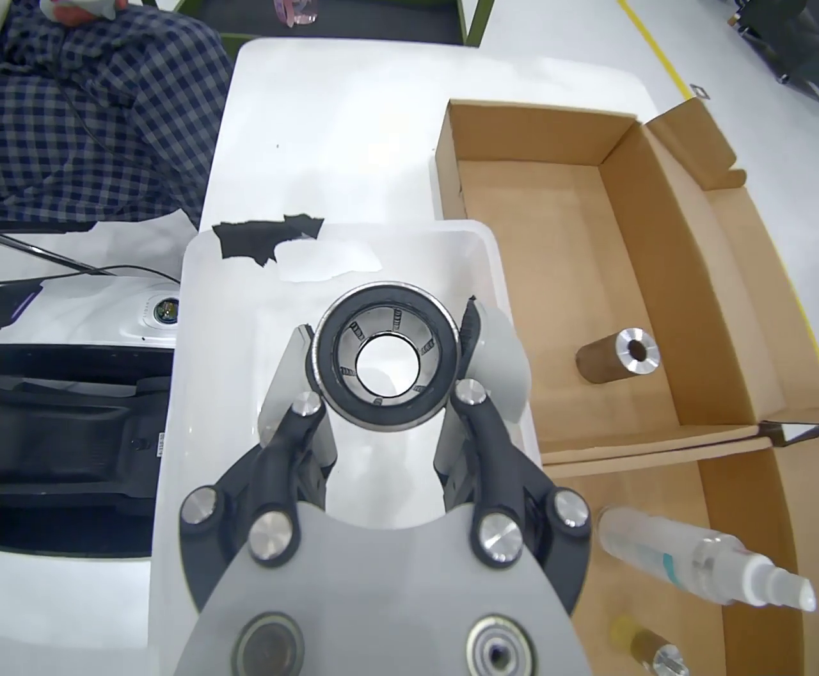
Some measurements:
The true width of the small metal cylinder @ (627, 353) is 4 cm.
The z-distance from the camera to the small metal cylinder @ (627, 353) is 23 cm.
